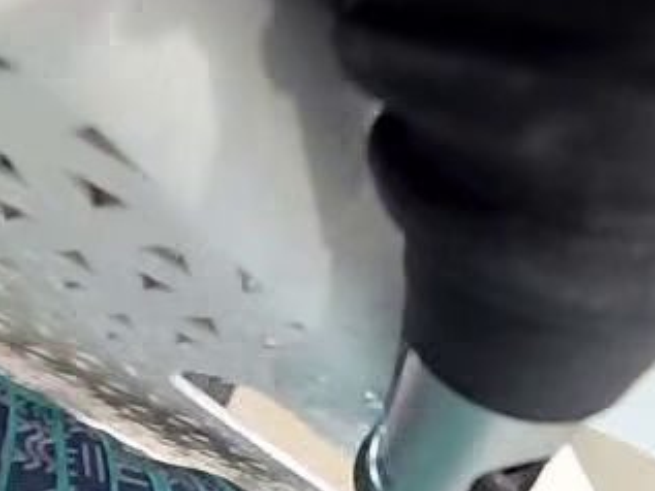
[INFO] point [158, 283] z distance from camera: 8.7 cm
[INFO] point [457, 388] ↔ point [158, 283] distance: 4.5 cm
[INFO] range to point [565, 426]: 6.7 cm
